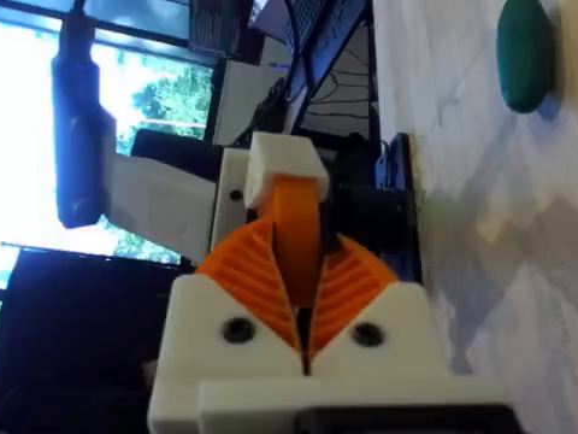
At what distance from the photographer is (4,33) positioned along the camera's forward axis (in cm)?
298.0

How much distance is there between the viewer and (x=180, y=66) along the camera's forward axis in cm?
335.2

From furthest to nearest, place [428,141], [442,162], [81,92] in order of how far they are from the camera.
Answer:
[428,141]
[442,162]
[81,92]

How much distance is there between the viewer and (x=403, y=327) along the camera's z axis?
146 millimetres

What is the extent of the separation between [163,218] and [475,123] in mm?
264

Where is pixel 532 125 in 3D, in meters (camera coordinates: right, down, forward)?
(0.166, -0.062, 0.297)

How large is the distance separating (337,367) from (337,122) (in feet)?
8.93

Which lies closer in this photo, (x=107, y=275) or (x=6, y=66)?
(x=107, y=275)

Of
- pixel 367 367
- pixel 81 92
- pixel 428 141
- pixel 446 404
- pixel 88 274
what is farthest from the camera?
pixel 88 274

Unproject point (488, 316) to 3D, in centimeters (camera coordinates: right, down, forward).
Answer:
(14.2, 7.1, 31.3)

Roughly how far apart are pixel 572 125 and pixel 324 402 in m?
0.24

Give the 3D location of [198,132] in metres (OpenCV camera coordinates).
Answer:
(-0.677, -0.634, 3.284)

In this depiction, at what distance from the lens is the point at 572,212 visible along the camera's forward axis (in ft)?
0.83

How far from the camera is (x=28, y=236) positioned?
248.9 centimetres

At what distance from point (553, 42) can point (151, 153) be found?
0.30 m

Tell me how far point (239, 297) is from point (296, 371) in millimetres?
41

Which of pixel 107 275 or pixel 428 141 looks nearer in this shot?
pixel 428 141

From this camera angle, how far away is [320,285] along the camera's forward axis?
6.66 inches

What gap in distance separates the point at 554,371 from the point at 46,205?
9.290 feet

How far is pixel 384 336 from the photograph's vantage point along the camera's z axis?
5.60 inches

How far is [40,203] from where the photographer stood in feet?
8.52

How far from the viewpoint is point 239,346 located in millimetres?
136
